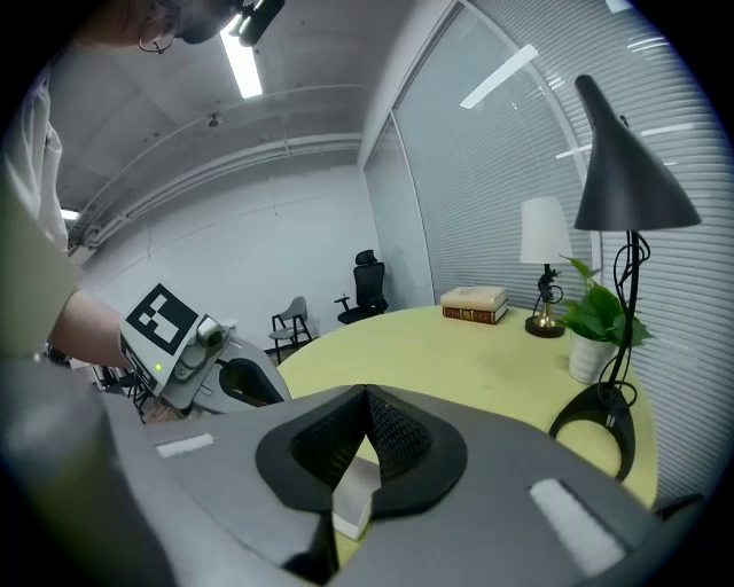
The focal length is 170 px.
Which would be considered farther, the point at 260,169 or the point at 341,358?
the point at 260,169

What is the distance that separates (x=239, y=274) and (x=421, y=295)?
2.49 m

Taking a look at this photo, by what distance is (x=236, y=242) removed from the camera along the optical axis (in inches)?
84.22

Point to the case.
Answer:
(354, 500)

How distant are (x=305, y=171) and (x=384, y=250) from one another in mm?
1733

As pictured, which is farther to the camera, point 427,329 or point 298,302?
point 298,302

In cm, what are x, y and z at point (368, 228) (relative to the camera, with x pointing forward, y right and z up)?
(248.2, 2.4, 97.9)

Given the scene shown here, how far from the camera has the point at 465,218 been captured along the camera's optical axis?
34.98 inches

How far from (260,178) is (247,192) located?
294 mm

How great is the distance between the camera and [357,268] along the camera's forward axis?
2.38m

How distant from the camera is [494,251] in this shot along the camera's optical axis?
29.90 inches

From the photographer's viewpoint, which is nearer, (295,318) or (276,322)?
(295,318)

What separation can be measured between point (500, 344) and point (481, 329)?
115 millimetres

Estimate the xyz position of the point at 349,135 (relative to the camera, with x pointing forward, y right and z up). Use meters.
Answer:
(1.795, -0.234, 2.079)

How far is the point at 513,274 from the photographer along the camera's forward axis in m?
0.69

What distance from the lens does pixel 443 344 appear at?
487 mm

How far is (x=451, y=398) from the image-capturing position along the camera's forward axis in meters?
0.28

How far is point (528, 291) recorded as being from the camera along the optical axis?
62.3cm
